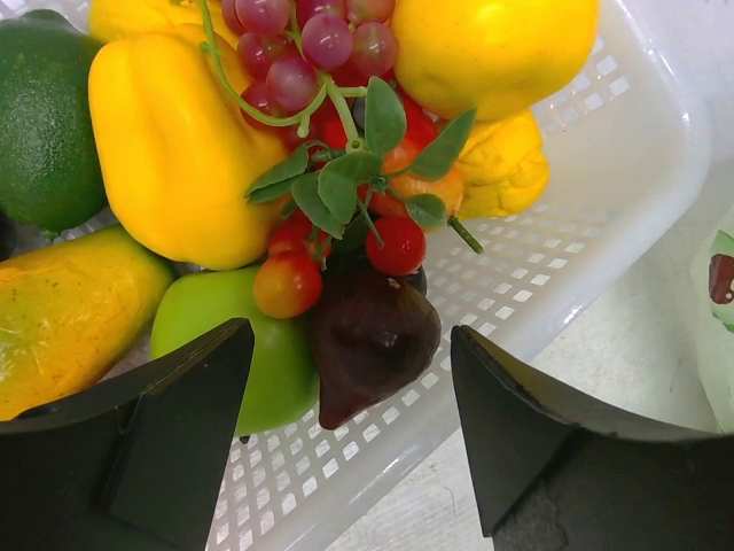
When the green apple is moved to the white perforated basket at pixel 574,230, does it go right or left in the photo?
right
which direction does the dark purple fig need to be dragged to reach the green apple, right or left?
left
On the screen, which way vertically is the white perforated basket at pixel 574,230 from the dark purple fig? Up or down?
up
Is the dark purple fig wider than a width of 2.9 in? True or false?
False
